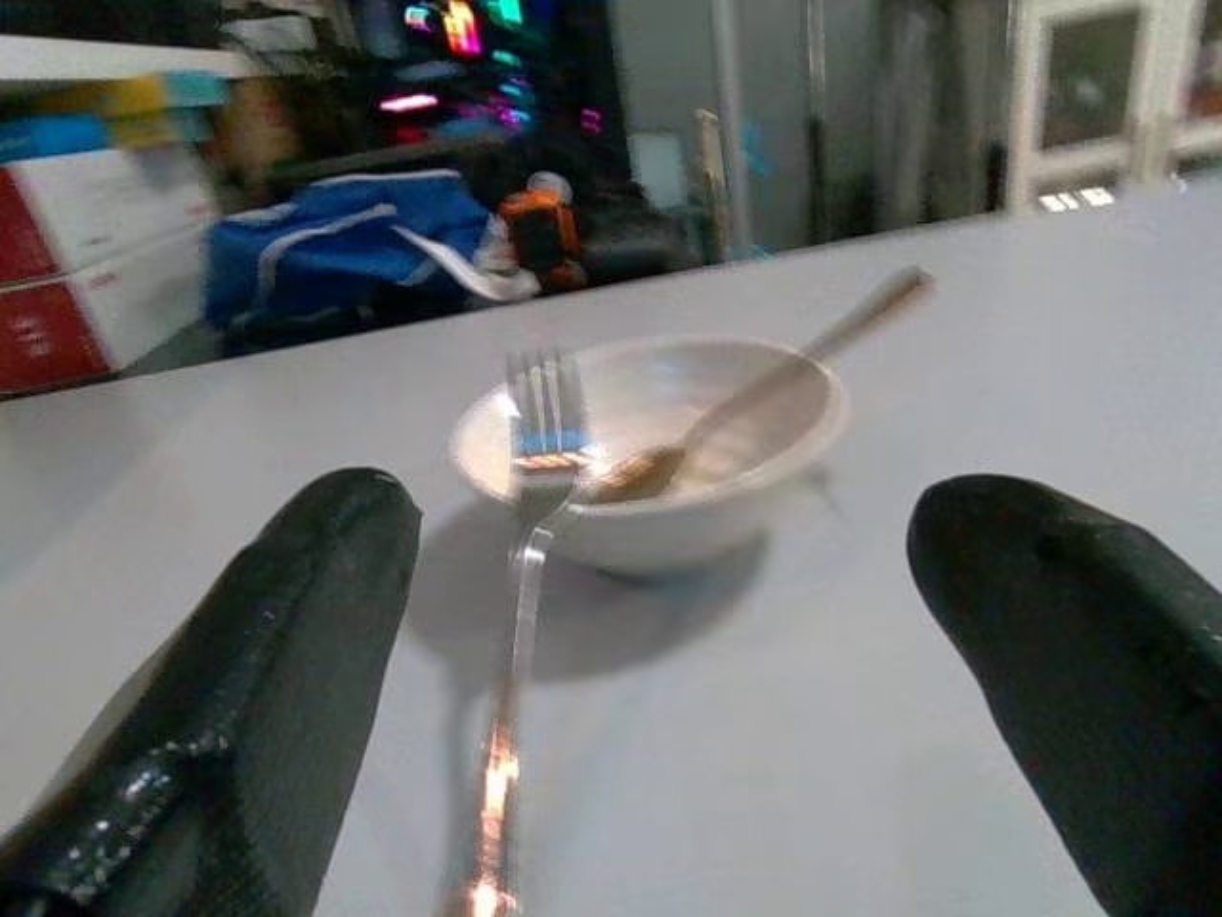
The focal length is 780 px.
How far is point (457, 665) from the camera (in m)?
0.29
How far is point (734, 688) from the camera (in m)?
0.26
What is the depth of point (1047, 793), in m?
0.08
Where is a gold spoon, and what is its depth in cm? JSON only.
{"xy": [642, 476], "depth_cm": 32.9}
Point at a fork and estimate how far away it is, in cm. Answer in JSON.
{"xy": [545, 421], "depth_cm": 28.5}
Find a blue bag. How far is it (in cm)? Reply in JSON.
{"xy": [354, 234], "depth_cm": 76.0}
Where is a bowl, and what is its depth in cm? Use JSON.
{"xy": [646, 386], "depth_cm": 37.4}
